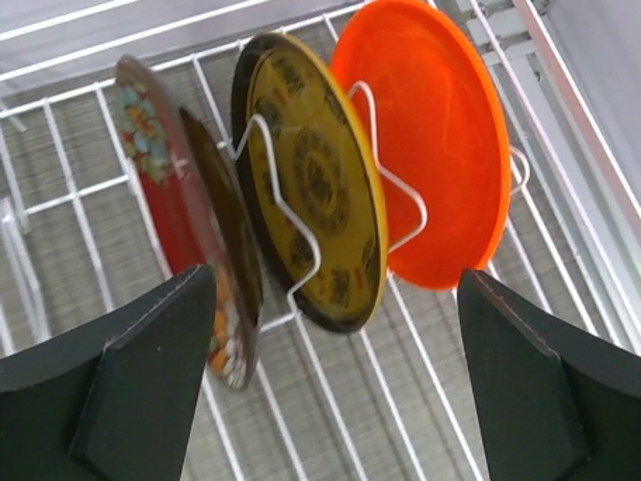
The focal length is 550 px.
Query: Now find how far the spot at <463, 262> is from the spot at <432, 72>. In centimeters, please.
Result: Close to 8.9 centimeters.
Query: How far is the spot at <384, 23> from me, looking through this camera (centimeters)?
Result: 26.5 centimeters, roughly.
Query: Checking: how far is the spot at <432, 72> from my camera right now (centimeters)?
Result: 24.6 centimeters or so.
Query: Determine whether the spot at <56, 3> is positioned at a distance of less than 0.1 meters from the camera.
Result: no
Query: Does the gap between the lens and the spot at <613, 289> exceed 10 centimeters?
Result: yes
